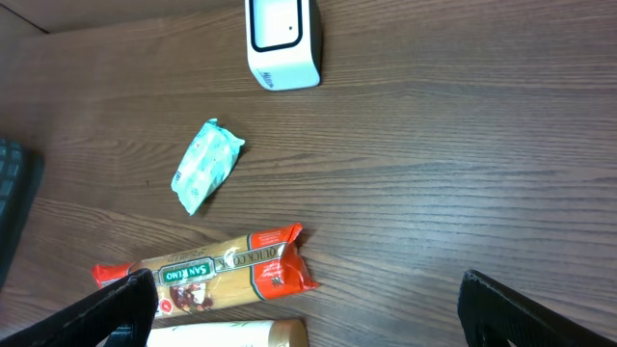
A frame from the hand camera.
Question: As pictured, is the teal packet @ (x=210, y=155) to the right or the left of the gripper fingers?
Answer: left

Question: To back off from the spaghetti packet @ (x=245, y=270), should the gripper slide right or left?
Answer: right

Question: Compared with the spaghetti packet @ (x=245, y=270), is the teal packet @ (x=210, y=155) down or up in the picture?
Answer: up

